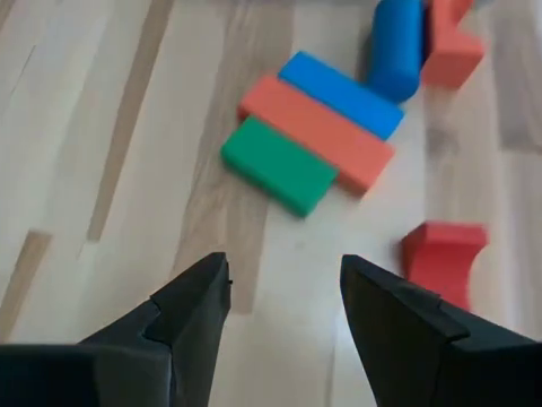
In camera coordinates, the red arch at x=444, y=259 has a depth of 178 mm.
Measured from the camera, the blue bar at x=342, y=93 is 217 mm away.
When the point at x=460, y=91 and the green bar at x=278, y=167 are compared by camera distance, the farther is the point at x=460, y=91.
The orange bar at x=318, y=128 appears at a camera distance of 208 mm.
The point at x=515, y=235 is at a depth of 203 mm.
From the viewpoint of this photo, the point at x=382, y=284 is 81 mm away.
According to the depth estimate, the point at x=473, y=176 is 215 mm from the camera.
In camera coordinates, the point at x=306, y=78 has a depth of 220 mm.
